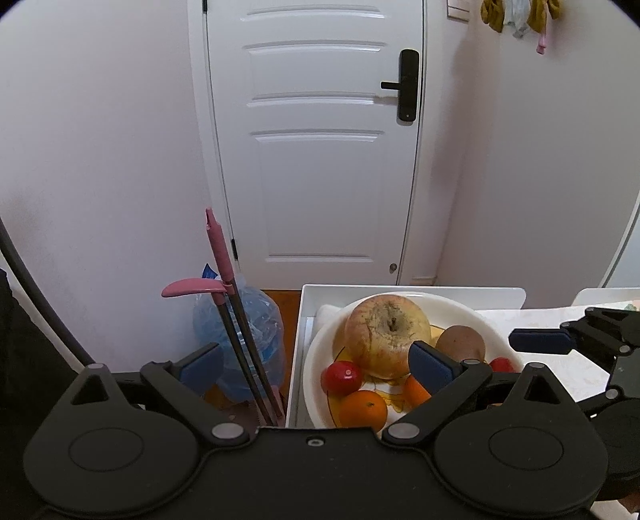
Q1. Determine the distance from the large orange seen at (x=363, y=407) to the kiwi seen at (x=459, y=342). Report lengths in inches. Just the number.
A1. 4.2

Q2. What's the small red fruit seen at (x=341, y=378)'s width in inches? Just the number.
A2. 1.3

Q3. Find the real distance, not the image one, between the white bowl seen at (x=443, y=313) and the small red fruit seen at (x=341, y=378). Report lengths in inches. Just the number.
A3. 5.5

